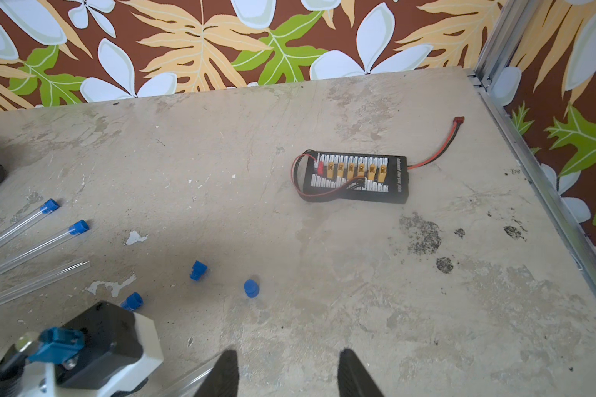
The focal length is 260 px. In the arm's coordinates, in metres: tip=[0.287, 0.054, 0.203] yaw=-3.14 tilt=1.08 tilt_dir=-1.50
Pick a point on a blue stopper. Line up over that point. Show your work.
Blue stopper: at (250, 286)
Where the gripper would land: (311, 394)
Error right in the picture ~ -0.064 m
Error up in the picture ~ 0.096 m
Picture right, in the arm's axes = (cos(yaw), sin(yaw)) = (cos(-3.14), sin(-3.14)) = (-1.000, -0.002)
Picture up, in the arm's axes = (-sin(yaw), cos(yaw)) = (0.002, -1.000)
Move = error right * picture right + error up * picture up = -0.064 * (-1.000, -0.002) + 0.096 * (0.002, -1.000) = (0.064, -0.096) m
New position = tip + move = (0.287, 0.054) + (0.064, -0.096) = (0.351, -0.042) m
Distance to move = sqrt(0.064**2 + (-0.096)**2) = 0.115 m
Already lined up (within 0.02 m)? 0.115 >= 0.02, so no
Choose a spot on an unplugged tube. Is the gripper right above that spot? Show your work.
Unplugged tube: at (80, 263)
Where the gripper would land: (311, 394)
Error right in the picture ~ -0.310 m
Error up in the picture ~ 0.139 m
Picture right, in the arm's axes = (cos(yaw), sin(yaw)) = (cos(-3.14), sin(-3.14)) = (-1.000, -0.002)
Picture up, in the arm's axes = (-sin(yaw), cos(yaw)) = (0.002, -1.000)
Move = error right * picture right + error up * picture up = -0.310 * (-1.000, -0.002) + 0.139 * (0.002, -1.000) = (0.310, -0.138) m
New position = tip + move = (0.287, 0.054) + (0.310, -0.138) = (0.597, -0.084) m
Distance to move = sqrt(0.310**2 + (-0.138)**2) = 0.339 m
Lined up (within 0.02 m)? 0.339 >= 0.02, so no
